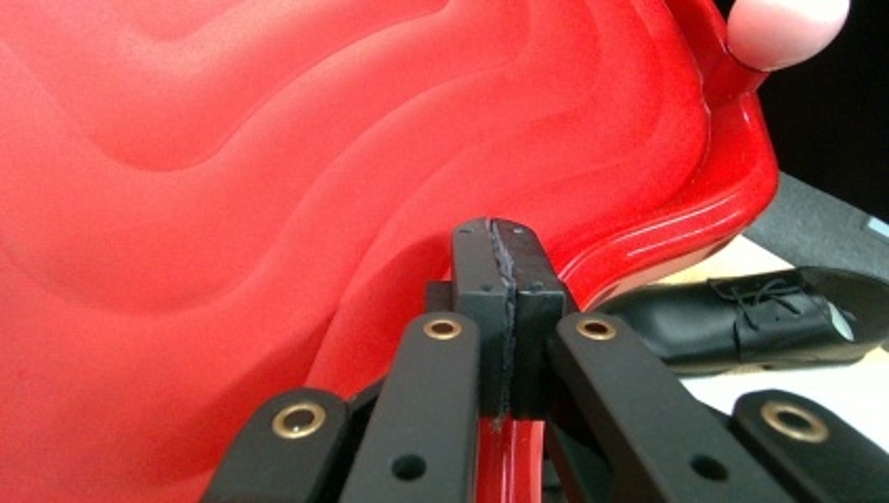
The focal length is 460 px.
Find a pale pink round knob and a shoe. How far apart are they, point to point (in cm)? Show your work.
Pale pink round knob: at (783, 30), depth ≈ 13.8 cm
Shoe: at (801, 317), depth ≈ 37.5 cm
Offset across the image ≈ 22.9 cm
Depth offset = 37.5 - 13.8 = 23.7 cm
Straight-line distance = √(offset across the image² + depth offset²) = √(22.9² + 23.7²) = 33.0 cm
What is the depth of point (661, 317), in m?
0.407
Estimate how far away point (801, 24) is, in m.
0.135
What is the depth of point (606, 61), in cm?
15.0
